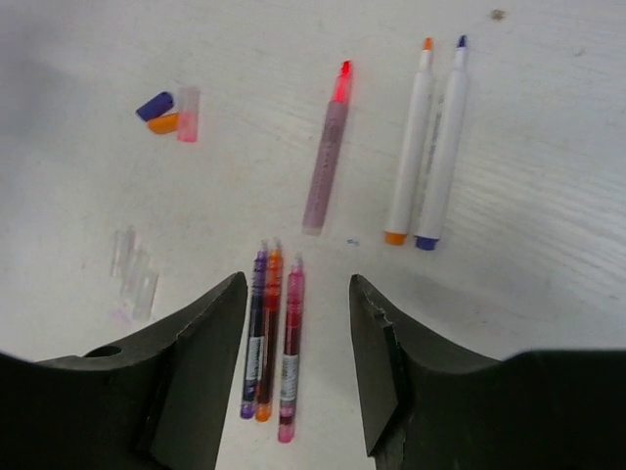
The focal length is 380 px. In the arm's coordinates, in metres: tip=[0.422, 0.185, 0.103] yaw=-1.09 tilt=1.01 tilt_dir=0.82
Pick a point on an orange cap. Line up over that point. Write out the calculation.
Orange cap: at (163, 124)
Spot straight below the gripper: (370, 274)
Error right in the picture ≈ -0.164 m
Error up in the picture ≈ 0.110 m
Picture right, in the arm's axes = (cos(yaw), sin(yaw)) = (cos(-1.09), sin(-1.09)) = (0.462, -0.887)
Picture up, in the arm's axes = (-sin(yaw), cos(yaw)) = (0.887, 0.462)
Move = error right × picture right + error up × picture up = -0.164 × (0.462, -0.887) + 0.110 × (0.887, 0.462) = (0.022, 0.196) m
New position = tip + move = (0.422, 0.185) + (0.022, 0.196) = (0.444, 0.381) m
Distance to move = √(0.022² + 0.196²) = 0.197 m
Lined up to begin with (within 0.02 m)? 0.197 ≥ 0.02, so no
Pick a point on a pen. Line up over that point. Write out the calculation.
Pen: at (442, 168)
Spot straight below the gripper: (370, 274)
Error right in the picture ≈ 0.043 m
Error up in the picture ≈ 0.058 m
Picture right, in the arm's axes = (cos(yaw), sin(yaw)) = (cos(-1.09), sin(-1.09)) = (0.462, -0.887)
Picture up, in the arm's axes = (-sin(yaw), cos(yaw)) = (0.887, 0.462)
Move = error right × picture right + error up × picture up = 0.043 × (0.462, -0.887) + 0.058 × (0.887, 0.462) = (0.071, -0.011) m
New position = tip + move = (0.422, 0.185) + (0.071, -0.011) = (0.493, 0.174) m
Distance to move = √(0.071² + (-0.011)²) = 0.072 m
Lined up to begin with (within 0.02 m)? 0.072 ≥ 0.02, so no
